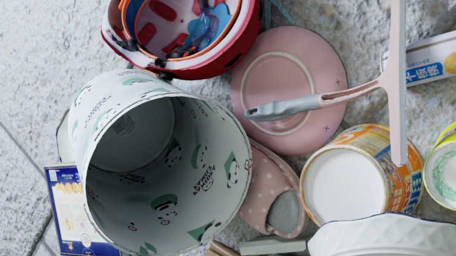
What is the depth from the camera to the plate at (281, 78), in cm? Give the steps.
Opposite edges: (289, 25), (289, 155)
Actual size parallel to the image plane ~ 19.1 cm
Size in the image = 155 - 25 = 130 px
Focal length ~ 550 px
Depth = focal length * actual size / size in the image = 550 * 19.1 / 130 = 80.8 cm
